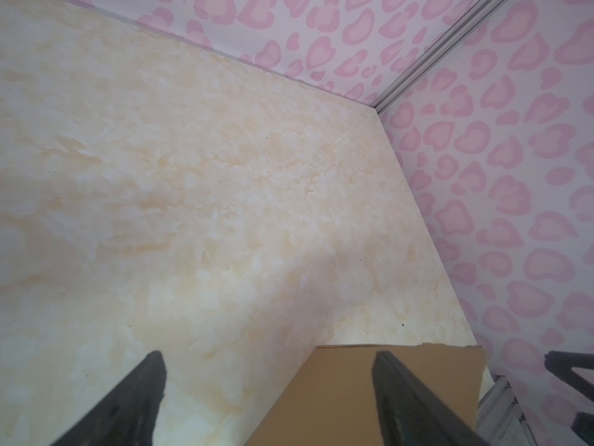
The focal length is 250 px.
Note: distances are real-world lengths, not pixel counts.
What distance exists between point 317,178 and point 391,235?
0.697 feet

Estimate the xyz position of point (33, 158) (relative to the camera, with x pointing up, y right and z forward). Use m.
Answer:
(0.064, -0.279, 0.233)

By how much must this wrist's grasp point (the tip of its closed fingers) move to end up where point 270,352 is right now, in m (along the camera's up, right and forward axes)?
(-0.103, -0.025, 0.220)

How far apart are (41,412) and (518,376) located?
0.85 m

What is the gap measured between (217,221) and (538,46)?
0.73 m

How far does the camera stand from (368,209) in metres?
0.57

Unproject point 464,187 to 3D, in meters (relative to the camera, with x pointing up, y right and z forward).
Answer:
(0.086, 0.419, 0.684)

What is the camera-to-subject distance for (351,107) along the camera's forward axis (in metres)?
0.70

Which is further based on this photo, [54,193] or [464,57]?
[464,57]

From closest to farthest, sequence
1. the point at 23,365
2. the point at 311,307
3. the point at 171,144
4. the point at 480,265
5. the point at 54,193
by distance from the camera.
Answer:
the point at 23,365, the point at 54,193, the point at 171,144, the point at 311,307, the point at 480,265

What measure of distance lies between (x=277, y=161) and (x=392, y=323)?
34.4 cm

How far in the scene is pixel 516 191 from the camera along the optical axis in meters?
0.61

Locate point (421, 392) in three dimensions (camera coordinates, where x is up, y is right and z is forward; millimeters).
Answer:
(-45, 35, 76)

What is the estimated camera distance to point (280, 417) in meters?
0.27

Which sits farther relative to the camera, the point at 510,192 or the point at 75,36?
the point at 510,192

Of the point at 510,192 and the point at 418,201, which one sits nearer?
the point at 510,192

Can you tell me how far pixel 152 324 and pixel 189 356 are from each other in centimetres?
5.2

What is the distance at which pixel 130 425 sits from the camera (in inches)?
2.66

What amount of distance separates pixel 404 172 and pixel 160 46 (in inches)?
27.12

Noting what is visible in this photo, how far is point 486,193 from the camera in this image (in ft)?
2.15

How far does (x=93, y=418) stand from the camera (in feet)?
0.19

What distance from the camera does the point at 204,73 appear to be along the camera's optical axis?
424 mm

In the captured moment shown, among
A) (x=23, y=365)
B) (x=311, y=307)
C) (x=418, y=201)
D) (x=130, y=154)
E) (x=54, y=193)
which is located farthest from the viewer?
(x=418, y=201)

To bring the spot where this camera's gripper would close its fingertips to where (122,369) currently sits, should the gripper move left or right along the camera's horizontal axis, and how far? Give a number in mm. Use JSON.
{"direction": "left", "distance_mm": 155}

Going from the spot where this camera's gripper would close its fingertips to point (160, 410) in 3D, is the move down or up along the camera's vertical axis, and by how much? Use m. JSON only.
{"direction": "down", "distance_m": 0.119}

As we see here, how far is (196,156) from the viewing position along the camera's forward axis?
1.159 ft

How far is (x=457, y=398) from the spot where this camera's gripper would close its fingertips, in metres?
0.16
